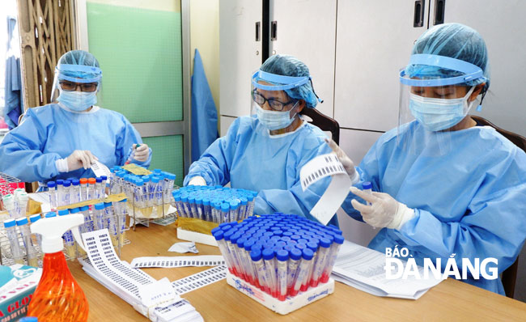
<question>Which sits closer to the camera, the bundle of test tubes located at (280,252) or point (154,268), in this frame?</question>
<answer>bundle of test tubes located at (280,252)</answer>
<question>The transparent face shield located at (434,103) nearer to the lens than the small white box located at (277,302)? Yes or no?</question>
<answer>no</answer>
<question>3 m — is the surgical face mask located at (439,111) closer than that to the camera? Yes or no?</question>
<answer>yes</answer>
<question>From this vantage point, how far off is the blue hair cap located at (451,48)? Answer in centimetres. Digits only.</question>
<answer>136.9</answer>
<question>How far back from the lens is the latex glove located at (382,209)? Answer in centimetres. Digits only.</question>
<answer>134.7</answer>
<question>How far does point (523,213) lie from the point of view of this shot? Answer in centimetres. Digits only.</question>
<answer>133.2</answer>
